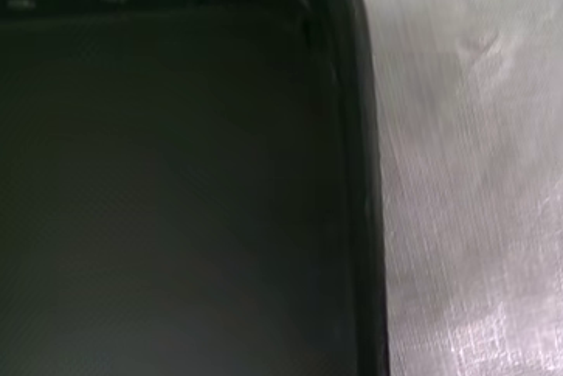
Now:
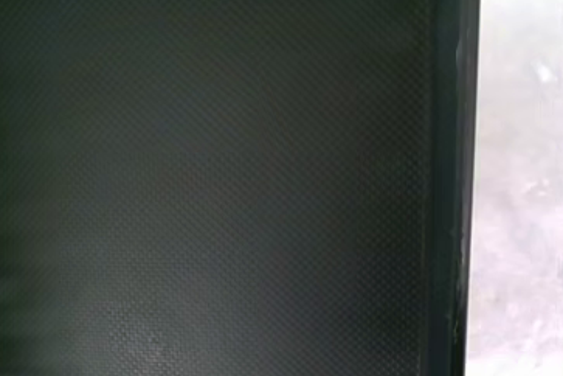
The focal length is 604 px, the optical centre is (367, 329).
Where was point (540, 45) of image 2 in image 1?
out of view
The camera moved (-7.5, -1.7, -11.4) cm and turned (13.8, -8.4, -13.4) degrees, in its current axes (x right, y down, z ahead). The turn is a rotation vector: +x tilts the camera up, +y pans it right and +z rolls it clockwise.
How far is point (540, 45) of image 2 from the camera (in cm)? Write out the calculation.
Same point in image 1: out of view, so can't triangulate
Depth ~ 25.3 cm
